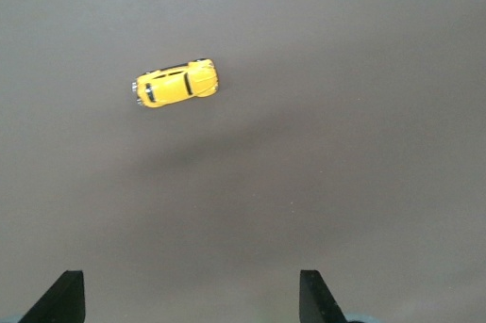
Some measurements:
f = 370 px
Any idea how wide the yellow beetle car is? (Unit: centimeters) About 4.5 cm across.
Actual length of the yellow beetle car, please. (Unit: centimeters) Best guess, 11.1 cm.
